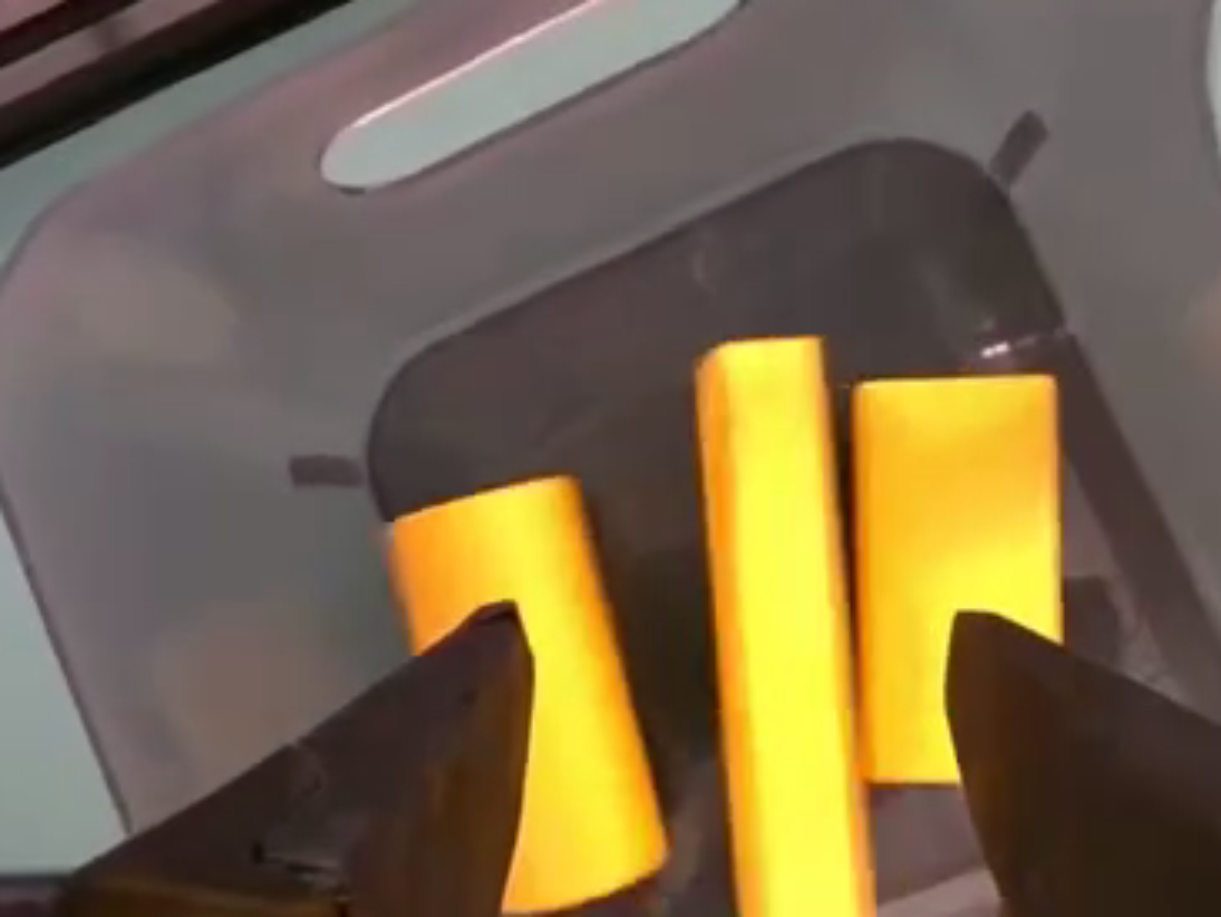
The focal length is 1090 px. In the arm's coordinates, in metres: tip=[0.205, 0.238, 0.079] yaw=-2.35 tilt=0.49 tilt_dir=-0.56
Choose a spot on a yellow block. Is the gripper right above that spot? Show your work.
Yellow block: at (804, 875)
Going straight down, the gripper lands at: (754, 643)
Error right in the picture ≈ 0.005 m
Error up in the picture ≈ -0.030 m
Picture right, in the arm's axes = (cos(yaw), sin(yaw)) = (cos(-2.35), sin(-2.35)) = (-0.703, -0.711)
Picture up, in the arm's axes = (-sin(yaw), cos(yaw)) = (0.711, -0.703)
Move = error right × picture right + error up × picture up = 0.005 × (-0.703, -0.711) + (-0.030) × (0.711, -0.703) = (-0.025, 0.018) m
Goal = tip + move = (0.205, 0.238) + (-0.025, 0.018) = (0.180, 0.256) m
Length of the move = √((-0.025)² + 0.018²) = 0.031 m
Lined up (within 0.02 m)? 0.031 ≥ 0.02, so no
